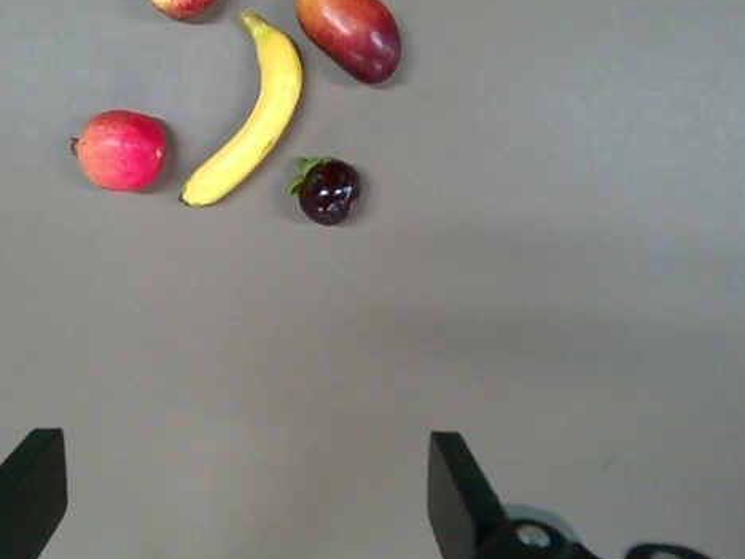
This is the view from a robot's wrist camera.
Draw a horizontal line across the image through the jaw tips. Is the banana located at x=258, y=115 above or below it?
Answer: above
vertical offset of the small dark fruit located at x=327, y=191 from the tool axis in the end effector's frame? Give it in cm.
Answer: up by 6.2cm
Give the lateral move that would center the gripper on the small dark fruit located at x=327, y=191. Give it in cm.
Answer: right by 4.7cm
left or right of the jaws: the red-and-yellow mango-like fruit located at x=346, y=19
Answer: right
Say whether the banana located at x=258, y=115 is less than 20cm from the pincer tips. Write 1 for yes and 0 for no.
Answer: 0
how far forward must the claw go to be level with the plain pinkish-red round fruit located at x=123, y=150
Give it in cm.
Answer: 39.4cm
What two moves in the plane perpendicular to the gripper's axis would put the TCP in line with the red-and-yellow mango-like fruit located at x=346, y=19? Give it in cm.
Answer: right by 6.2cm, up by 21.1cm
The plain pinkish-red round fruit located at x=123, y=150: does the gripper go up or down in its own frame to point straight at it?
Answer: up
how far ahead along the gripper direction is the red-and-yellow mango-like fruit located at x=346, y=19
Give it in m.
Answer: 0.390m
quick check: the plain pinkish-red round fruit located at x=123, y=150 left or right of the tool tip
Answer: left
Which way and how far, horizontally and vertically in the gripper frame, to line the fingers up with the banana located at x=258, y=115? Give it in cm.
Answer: left by 1.5cm, up by 13.1cm
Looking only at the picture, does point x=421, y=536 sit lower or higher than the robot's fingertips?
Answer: lower
